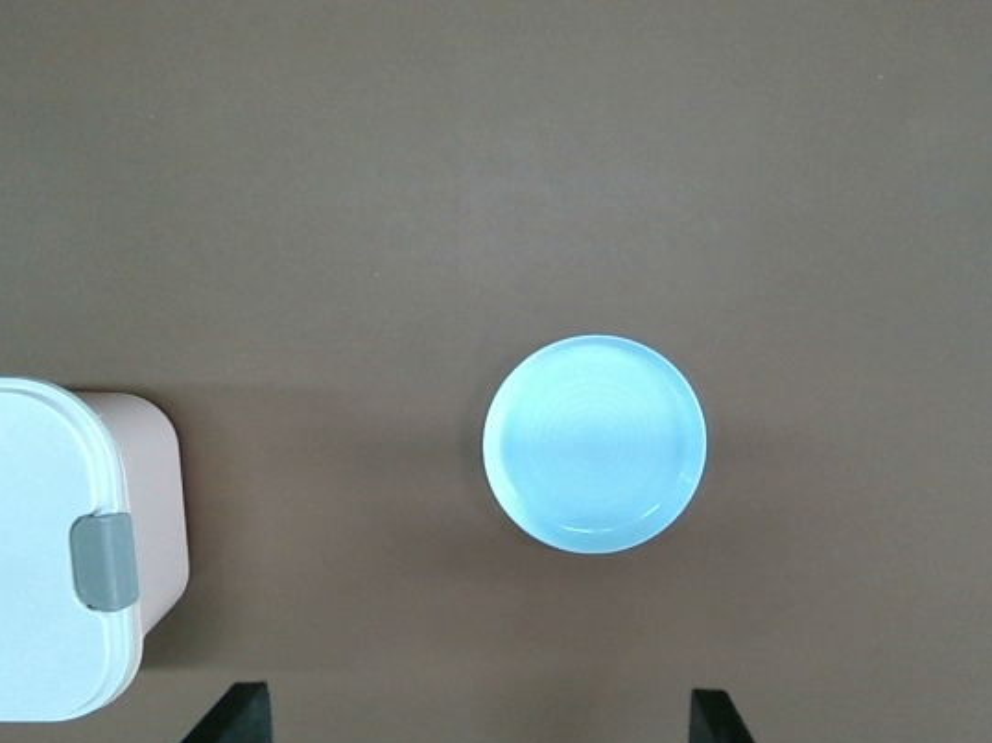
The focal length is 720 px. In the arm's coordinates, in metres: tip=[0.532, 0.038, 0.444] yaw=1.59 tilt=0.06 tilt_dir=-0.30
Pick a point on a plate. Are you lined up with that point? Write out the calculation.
Plate: at (596, 423)
Where the gripper would land: (524, 428)
Gap right in the image ~ 0.060 m
Gap up in the image ~ 0.003 m
Image right, in the arm's axes = (cos(yaw), sin(yaw)) = (cos(1.59), sin(1.59)) = (-0.019, 1.000)
Image up, in the arm's axes = (-sin(yaw), cos(yaw)) = (-1.000, -0.019)
Move = gap right * image right + gap up * image up = 0.060 * (-0.019, 1.000) + 0.003 * (-1.000, -0.019) = (-0.004, 0.060) m
Target = tip + move = (0.532, 0.038) + (-0.004, 0.060) = (0.528, 0.098) m
Length of the move = sqrt((-0.004)**2 + 0.060**2) = 0.060 m
Lined up (within 0.02 m)? 0.060 >= 0.02, so no
